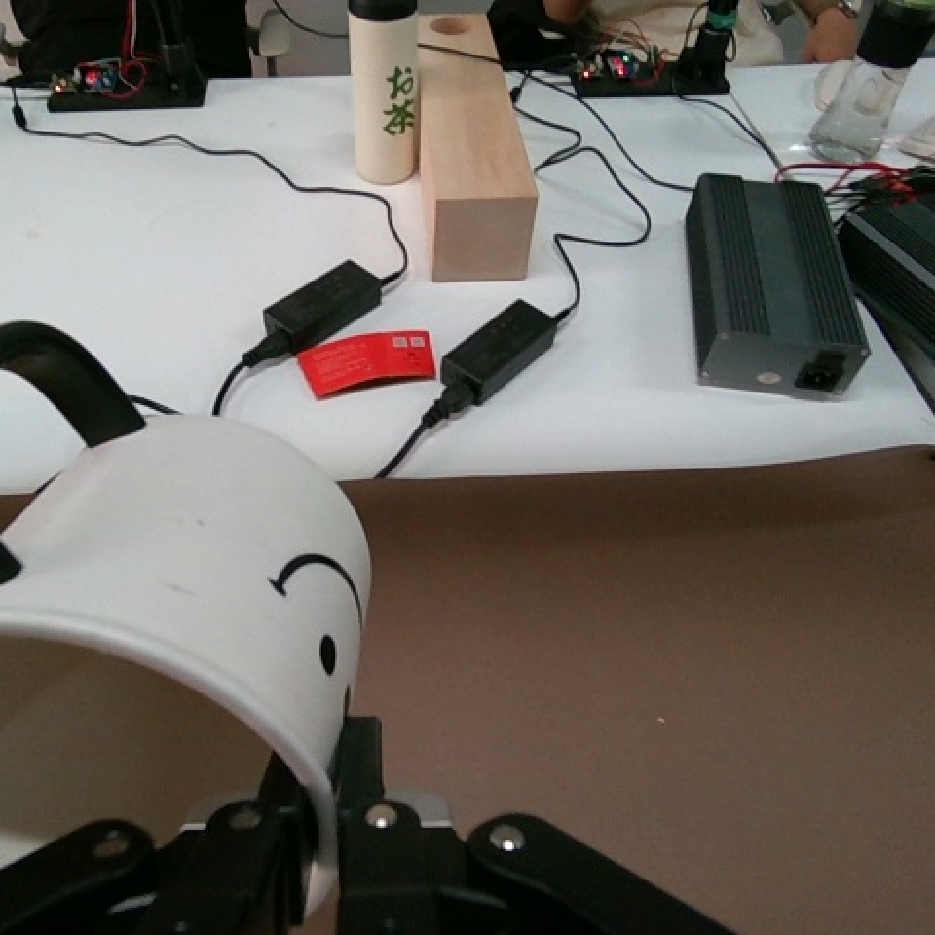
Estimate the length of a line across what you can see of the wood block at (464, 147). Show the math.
Physical size ≈ 9.8 cm
Edge pixels: (421, 150), (522, 144)
Size in pixels = sqrt((522 - 421)^2 + (150 - 144)^2) = 101 px
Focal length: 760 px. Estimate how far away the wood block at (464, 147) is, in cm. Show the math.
Depth = focal length * physical size / size in pixels = 760 * 9.8 / 101 = 73.7 cm
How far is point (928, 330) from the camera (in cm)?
66.5
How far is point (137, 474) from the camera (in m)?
0.152
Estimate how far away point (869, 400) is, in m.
0.645
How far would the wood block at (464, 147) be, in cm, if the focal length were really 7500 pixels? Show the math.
Depth = focal length * physical size / size in pixels = 7500 * 9.8 / 101 = 727.7 cm
